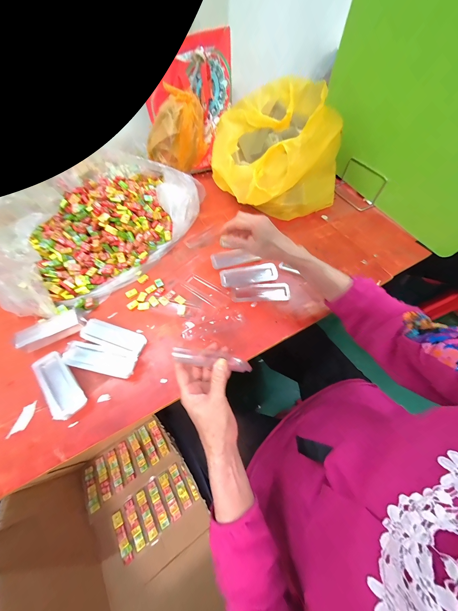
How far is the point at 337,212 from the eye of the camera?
2.093 feet

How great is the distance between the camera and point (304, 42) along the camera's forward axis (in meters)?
0.82

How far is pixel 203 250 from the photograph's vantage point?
56.5cm

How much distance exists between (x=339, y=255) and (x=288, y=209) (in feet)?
0.65

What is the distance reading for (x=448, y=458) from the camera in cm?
18.4

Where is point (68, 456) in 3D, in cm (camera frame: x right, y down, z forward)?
(-27.8, 26.0, 35.0)

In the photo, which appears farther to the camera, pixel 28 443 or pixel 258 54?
pixel 258 54

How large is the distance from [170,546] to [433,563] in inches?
28.98

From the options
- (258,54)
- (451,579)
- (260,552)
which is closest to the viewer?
(451,579)

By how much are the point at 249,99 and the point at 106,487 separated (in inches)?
47.74

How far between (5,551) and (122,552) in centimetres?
28.6

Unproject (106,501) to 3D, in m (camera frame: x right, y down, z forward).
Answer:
(-0.383, 0.613, 0.635)

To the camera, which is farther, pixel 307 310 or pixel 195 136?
pixel 195 136

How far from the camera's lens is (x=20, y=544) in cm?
46.8

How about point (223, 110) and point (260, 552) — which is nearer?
point (260, 552)

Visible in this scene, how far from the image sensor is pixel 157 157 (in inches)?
27.01

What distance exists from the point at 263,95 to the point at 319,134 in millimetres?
227

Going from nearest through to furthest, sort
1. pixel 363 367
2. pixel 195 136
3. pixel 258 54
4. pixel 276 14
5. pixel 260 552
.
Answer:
pixel 260 552 → pixel 363 367 → pixel 195 136 → pixel 276 14 → pixel 258 54

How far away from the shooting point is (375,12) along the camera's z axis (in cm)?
29.5

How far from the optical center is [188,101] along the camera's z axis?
630 mm

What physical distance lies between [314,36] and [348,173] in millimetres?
628

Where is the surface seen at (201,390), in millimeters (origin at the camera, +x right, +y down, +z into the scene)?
(-42, 133, 318)

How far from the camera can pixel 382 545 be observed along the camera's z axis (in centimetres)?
18.1
